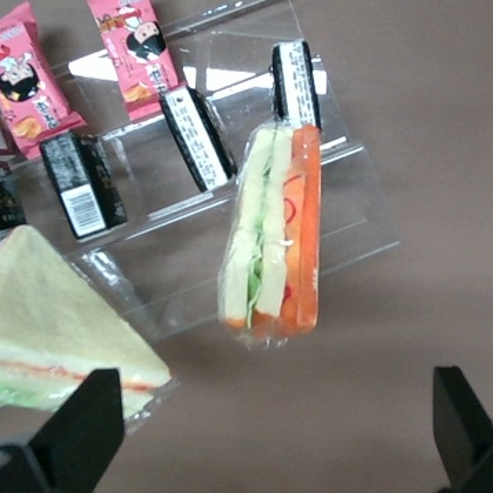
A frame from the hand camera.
What's the distance from my viewpoint to the sandwich at x=269, y=280? (Unit: centimetres) Roughly is fine. Just the number. -> 28
With respect to the gripper, is the sandwich at x=269, y=280 located on the left or on the right? -> left
